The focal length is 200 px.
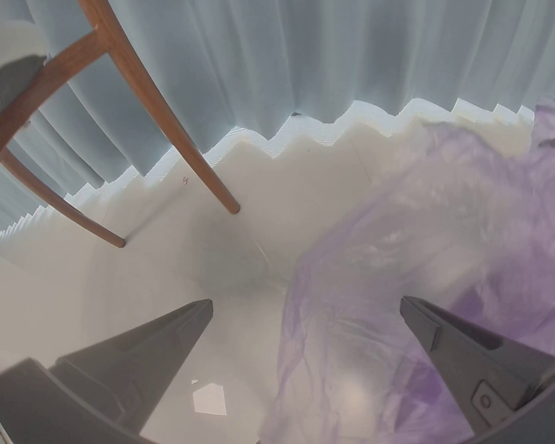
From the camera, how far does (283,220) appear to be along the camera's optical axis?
447mm

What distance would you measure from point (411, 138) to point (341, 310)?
51.1 centimetres

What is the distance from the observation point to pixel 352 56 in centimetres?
39.7

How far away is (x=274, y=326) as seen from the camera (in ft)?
1.14

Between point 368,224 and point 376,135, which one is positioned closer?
point 368,224

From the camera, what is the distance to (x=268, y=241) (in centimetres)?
43.0

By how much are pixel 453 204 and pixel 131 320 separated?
832 millimetres

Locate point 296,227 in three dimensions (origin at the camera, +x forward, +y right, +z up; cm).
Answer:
(43.2, 4.0, -1.3)

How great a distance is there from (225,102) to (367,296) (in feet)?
2.04

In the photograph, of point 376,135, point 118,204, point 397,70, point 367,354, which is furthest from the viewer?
point 118,204

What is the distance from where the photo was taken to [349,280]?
1.163 feet

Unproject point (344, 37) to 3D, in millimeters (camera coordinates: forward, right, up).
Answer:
(332, 142, 419)

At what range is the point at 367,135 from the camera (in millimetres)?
516

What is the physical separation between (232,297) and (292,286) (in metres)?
0.12

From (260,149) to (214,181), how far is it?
0.769 ft

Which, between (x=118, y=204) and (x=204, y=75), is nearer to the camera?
(x=204, y=75)

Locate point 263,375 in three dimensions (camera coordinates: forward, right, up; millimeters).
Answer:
(311, -30, -269)

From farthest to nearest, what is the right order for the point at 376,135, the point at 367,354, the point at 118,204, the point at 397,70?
1. the point at 118,204
2. the point at 376,135
3. the point at 397,70
4. the point at 367,354

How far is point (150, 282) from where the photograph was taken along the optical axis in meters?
0.46

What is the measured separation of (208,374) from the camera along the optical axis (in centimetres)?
32.7

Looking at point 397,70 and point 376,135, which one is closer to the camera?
point 397,70

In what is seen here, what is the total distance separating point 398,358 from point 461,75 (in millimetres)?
738

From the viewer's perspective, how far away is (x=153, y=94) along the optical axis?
0.742 feet
